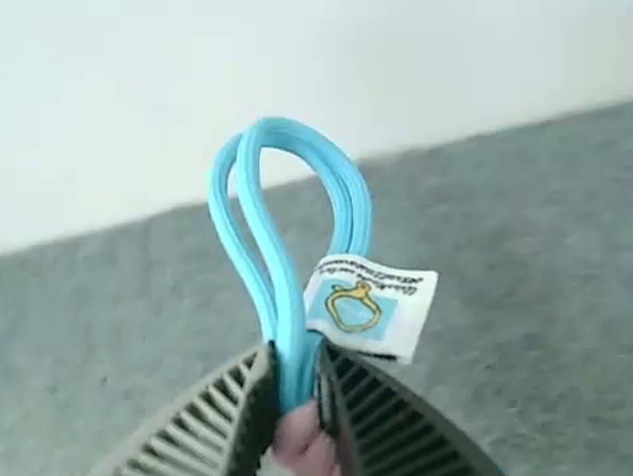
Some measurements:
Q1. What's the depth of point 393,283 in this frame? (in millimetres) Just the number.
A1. 148

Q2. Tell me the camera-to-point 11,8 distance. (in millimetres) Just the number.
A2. 375

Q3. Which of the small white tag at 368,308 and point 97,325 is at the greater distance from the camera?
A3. point 97,325

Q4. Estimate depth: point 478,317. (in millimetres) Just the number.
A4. 371

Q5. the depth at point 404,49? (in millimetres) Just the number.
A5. 408

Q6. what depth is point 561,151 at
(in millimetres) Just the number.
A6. 417

